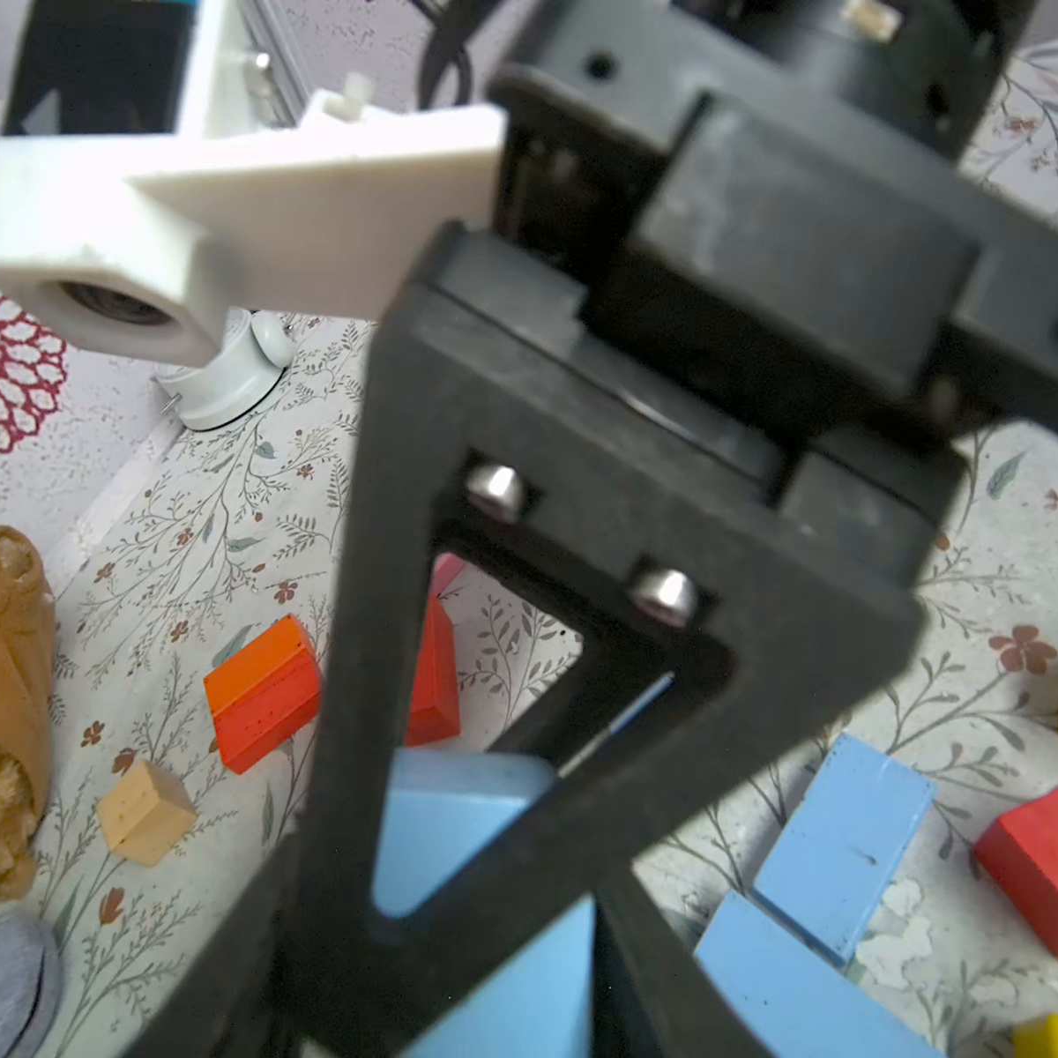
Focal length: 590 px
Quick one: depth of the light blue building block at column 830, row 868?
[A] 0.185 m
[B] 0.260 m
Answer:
A
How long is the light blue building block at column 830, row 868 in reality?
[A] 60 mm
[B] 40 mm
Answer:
A
